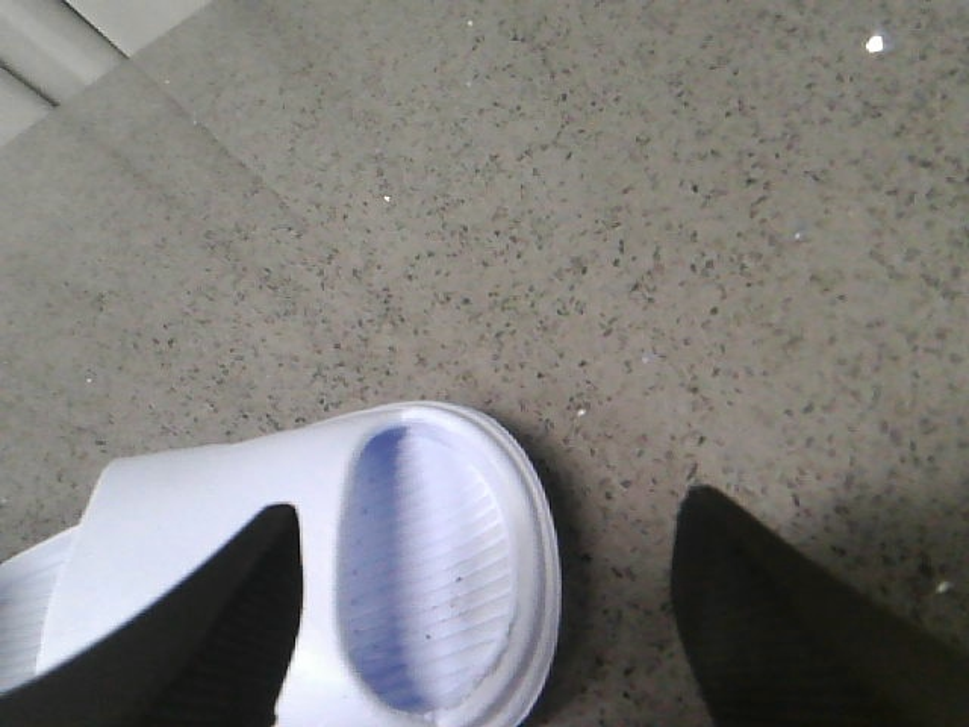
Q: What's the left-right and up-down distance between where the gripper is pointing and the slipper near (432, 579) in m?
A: left: 0.015, then down: 0.053
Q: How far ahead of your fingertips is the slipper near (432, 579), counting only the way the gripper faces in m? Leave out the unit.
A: 0.061
